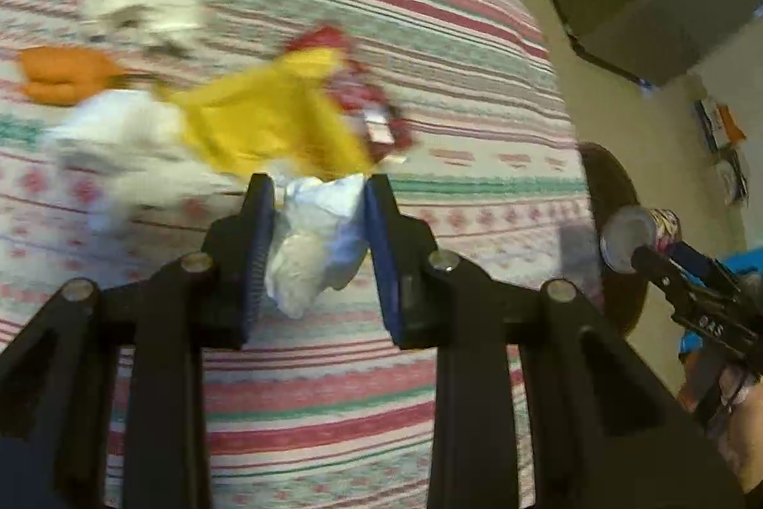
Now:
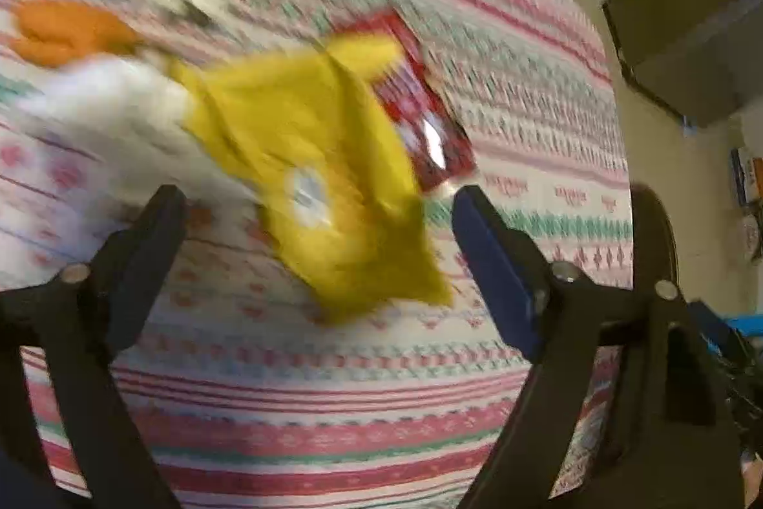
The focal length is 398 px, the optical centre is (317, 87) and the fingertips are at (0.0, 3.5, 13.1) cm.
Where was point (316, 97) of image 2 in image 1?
[277, 102]
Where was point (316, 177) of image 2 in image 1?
[286, 164]
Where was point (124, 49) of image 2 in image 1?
[116, 82]
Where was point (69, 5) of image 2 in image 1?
[64, 51]
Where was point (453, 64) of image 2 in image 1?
[393, 60]
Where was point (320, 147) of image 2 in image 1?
[286, 140]
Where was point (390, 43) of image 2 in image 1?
[335, 50]
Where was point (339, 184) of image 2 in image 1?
[305, 167]
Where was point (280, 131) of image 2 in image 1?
[252, 132]
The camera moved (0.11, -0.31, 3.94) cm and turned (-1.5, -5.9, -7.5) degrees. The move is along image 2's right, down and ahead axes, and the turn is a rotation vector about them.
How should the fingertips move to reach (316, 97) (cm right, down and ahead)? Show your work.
Match in image 1: (277, 102)
Lens distortion: small
Without the rotation = (277, 102) rotated by (1.5, 5.9, 7.5) degrees = (317, 89)
Shift in y = 89 - 97 = -8 px, too small to triangulate
Depth ≈ 13.9 cm
Right of the camera = (x - centre x) * depth / focal length = (316 - 317) * 13.9 / 398 = 0.0 cm
Down from the camera = (y - centre y) * depth / focal length = (97 - 87) * 13.9 / 398 = 0.3 cm
From the fingertips = (right, down, depth) - fingertips = (0.0, 0.3, 13.9) - (0.0, 3.5, 13.1) = (0.0, -3.2, 0.8) cm
Between the fingers? no
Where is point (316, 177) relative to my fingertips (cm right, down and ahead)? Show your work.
Match in image 1: (286, 164)
Lens distortion: small
Without the rotation = (286, 164) rotated by (1.5, 5.9, 7.5) degrees = (318, 151)
Shift in y = 151 - 177 = -26 px
Pixels from centre = 151 - 87 = 64 px
Depth = (focal length * move down - pixels from centre * move ahead) / shift = (398 * (-0.31) - 64 * 3.94) / (-26) = (-123.38 - 252.16) / (-26) = -375.54 / (-26) = 14.4 cm
Right of the camera = (x - centre x) * depth / focal length = (316 - 317) * 14.4 / 398 = 0.0 cm
Down from the camera = (y - centre y) * depth / focal length = (177 - 87) * 14.4 / 398 = 3.3 cm
From the fingertips = (right, down, depth) - fingertips = (0.0, 3.3, 14.4) - (0.0, 3.5, 13.1) = (0.0, -0.2, 1.3) cm
Between the fingers? maybe
